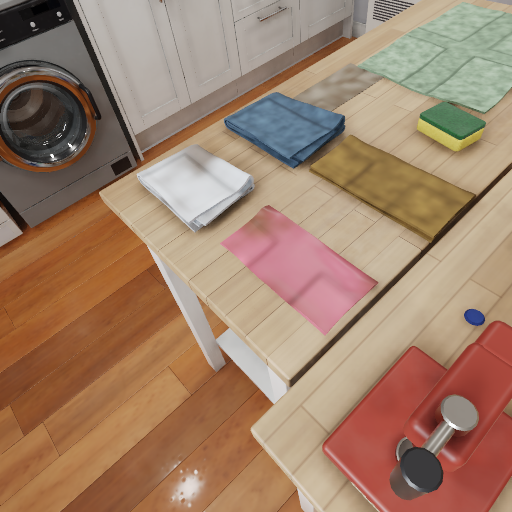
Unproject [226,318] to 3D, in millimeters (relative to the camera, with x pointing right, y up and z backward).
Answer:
(-40, -84, -523)

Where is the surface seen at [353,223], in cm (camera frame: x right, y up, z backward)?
(15.1, 5.0, -59.9)

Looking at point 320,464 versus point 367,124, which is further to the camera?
point 367,124

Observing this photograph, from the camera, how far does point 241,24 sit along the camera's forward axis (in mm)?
2054

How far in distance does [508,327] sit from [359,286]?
0.22 meters

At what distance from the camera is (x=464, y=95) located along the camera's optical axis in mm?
767

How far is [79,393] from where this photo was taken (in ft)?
4.34

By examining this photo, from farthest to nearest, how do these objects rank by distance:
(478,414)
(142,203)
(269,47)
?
(269,47)
(142,203)
(478,414)

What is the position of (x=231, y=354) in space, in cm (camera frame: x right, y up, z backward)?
(-7.3, -29.4, -115.5)

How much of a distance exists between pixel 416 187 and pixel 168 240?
1.332 ft

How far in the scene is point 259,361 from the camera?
113.2 centimetres

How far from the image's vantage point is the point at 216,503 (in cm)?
108.0

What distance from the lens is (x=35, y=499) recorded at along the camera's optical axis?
44.77 inches

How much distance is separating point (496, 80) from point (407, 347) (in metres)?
0.64

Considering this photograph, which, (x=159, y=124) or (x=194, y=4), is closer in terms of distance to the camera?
(x=194, y=4)

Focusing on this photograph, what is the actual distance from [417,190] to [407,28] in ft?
1.99

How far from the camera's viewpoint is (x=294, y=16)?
2265 mm

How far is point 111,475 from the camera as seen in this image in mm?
1154

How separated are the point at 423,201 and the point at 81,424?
1229 millimetres

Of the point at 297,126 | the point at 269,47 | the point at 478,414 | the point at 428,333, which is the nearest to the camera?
the point at 478,414

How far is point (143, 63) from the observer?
1.82m

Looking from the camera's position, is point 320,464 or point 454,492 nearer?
point 454,492

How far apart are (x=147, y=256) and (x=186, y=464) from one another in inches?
33.45
